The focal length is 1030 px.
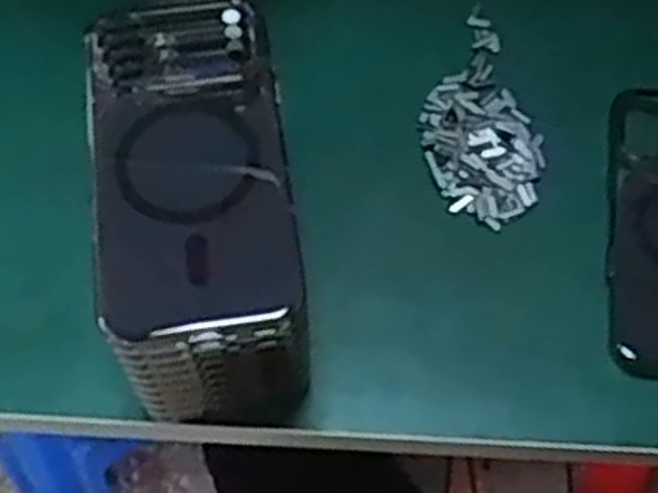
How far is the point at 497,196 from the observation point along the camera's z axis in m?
0.499

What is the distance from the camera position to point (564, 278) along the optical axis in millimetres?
479

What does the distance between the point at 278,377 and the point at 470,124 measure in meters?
0.178

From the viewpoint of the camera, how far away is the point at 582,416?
0.446 meters

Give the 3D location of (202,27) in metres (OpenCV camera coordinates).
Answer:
(-0.053, -0.092, 0.432)

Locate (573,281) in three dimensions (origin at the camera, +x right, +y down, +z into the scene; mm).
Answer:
(114, 16, 478)

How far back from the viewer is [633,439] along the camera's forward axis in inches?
17.42

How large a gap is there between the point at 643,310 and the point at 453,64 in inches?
7.34

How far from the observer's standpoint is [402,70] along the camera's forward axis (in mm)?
590

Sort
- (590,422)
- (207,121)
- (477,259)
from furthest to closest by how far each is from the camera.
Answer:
(477,259)
(590,422)
(207,121)

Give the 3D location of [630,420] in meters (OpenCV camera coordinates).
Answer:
(0.131, 0.076, 0.446)

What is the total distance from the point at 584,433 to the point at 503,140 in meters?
0.154

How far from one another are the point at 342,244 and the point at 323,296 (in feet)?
0.099

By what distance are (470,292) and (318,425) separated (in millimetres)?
99

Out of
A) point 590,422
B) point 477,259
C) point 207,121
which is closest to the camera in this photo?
point 207,121

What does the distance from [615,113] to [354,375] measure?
0.195 meters

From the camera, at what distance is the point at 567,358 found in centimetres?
46.2

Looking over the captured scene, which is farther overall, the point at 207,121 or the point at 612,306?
the point at 612,306

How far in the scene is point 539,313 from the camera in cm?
47.3

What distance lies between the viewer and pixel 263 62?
0.418 m

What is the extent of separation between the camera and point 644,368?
1.503 ft

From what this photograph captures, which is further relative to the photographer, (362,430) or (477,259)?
(477,259)

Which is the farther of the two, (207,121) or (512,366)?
(512,366)
